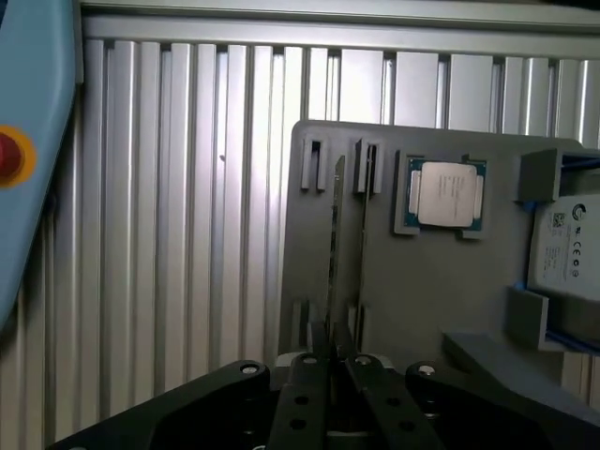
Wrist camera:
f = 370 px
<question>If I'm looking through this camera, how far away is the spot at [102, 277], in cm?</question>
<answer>26.6 centimeters</answer>
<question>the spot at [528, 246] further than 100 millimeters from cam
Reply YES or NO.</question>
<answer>YES</answer>
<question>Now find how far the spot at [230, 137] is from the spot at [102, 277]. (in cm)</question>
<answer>13.8 centimeters</answer>
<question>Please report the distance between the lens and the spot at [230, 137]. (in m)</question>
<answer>0.264 meters</answer>
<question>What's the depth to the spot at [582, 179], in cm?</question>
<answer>21.4 centimeters</answer>
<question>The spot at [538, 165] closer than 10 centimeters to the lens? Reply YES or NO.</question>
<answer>NO</answer>
